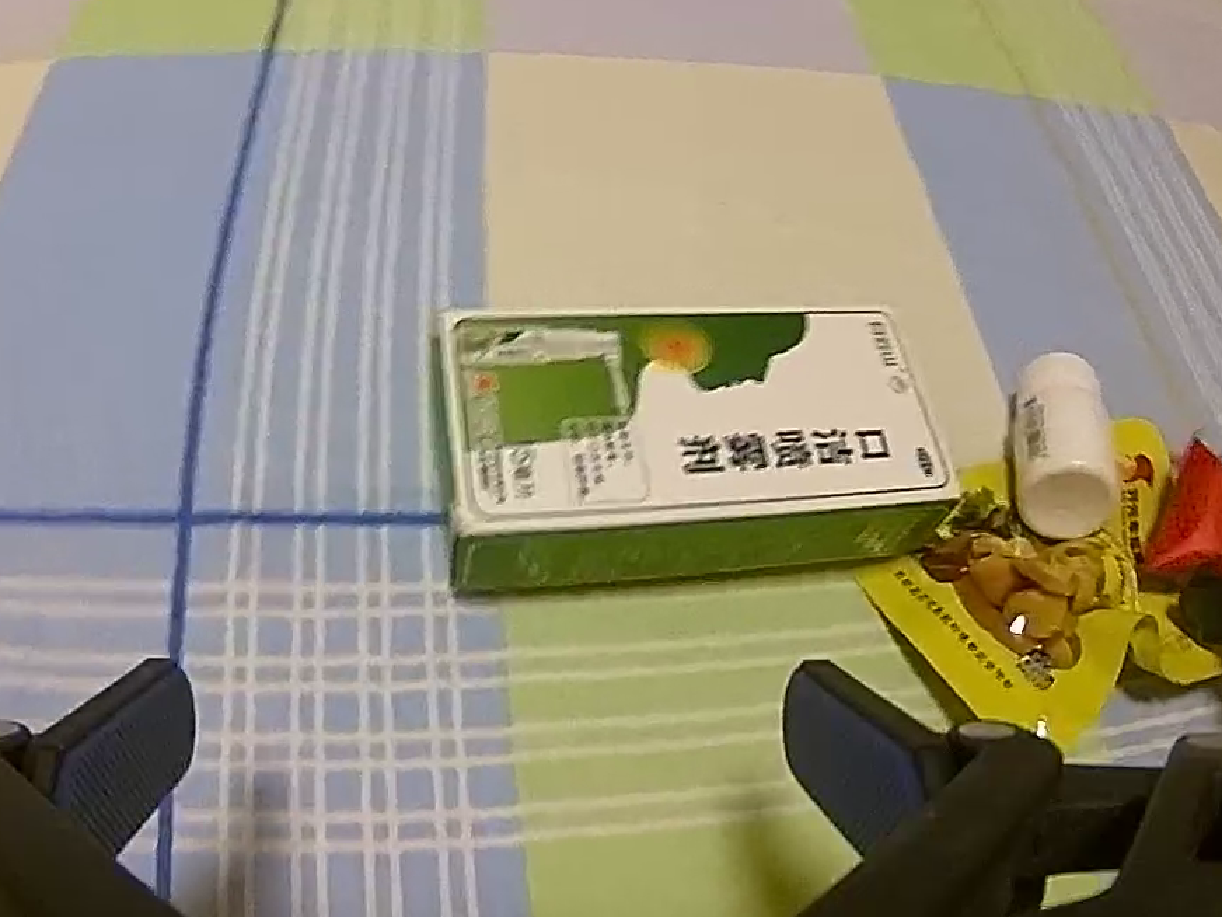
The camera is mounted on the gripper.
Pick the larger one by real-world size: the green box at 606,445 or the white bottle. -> The green box.
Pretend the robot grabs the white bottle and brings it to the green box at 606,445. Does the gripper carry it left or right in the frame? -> Left.
